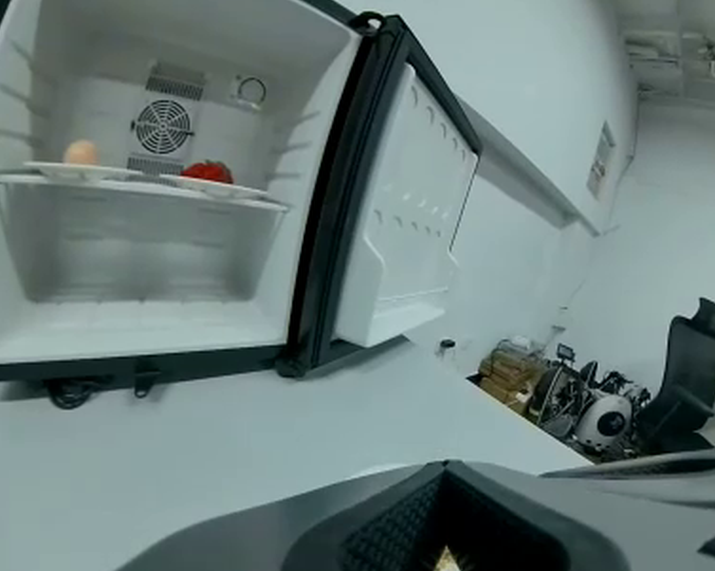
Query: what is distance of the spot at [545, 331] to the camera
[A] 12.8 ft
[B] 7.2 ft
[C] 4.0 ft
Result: [B]
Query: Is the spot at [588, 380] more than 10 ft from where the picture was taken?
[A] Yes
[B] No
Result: [B]
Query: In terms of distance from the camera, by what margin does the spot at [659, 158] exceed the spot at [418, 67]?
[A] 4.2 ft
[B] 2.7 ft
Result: [A]
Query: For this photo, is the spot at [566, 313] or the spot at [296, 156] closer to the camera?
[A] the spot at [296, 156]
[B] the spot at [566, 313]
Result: [A]
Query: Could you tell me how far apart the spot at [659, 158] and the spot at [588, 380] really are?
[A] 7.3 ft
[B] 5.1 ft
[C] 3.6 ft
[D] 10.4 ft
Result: [A]
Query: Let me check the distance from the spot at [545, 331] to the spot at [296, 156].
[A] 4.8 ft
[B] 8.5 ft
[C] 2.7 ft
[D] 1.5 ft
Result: [B]
